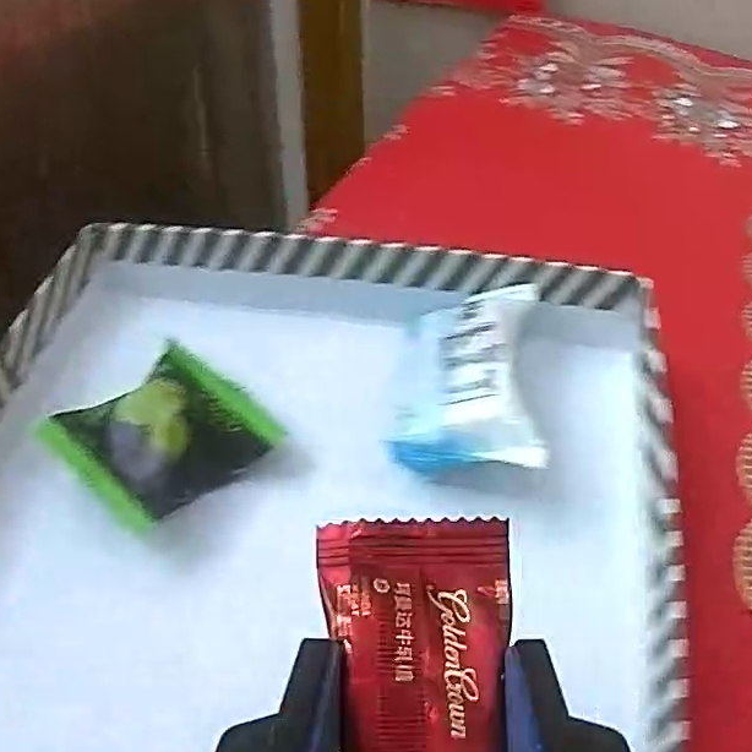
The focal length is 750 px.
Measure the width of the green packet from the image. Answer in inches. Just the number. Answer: 1.6
